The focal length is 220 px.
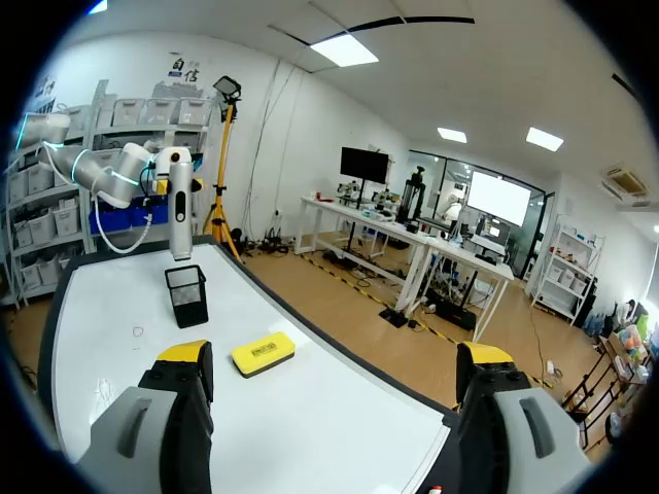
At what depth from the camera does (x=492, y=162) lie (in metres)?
4.06

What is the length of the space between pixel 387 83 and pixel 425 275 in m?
2.79

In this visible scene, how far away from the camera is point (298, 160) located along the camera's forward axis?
294.3 cm

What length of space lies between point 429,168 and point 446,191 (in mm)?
793

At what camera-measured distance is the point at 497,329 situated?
181.1 cm

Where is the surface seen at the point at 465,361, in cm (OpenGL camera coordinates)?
(5.8, -4.9, -7.5)

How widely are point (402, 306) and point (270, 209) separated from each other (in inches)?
84.17

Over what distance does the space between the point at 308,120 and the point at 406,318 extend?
9.493ft

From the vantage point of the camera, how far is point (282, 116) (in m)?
2.44

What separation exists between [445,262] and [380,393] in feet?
9.80

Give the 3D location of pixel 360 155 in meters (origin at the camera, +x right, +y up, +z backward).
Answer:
(0.305, 1.124, -2.359)

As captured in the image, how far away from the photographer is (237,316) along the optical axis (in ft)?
1.37

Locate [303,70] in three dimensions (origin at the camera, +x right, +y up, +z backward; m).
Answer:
(-0.452, 2.597, -2.281)

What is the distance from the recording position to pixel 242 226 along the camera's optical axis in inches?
105.24

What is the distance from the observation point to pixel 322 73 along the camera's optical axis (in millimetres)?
2401

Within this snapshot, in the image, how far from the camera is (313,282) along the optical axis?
88.62 inches

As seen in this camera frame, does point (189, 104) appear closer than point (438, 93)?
Yes

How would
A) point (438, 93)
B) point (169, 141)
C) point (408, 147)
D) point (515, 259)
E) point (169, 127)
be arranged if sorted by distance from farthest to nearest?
point (408, 147)
point (515, 259)
point (438, 93)
point (169, 141)
point (169, 127)

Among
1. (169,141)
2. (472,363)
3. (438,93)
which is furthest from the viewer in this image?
(438,93)

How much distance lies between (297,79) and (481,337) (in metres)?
3.87

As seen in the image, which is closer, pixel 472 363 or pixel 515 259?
pixel 472 363

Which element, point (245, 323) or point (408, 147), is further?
point (408, 147)

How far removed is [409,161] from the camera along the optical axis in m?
5.56
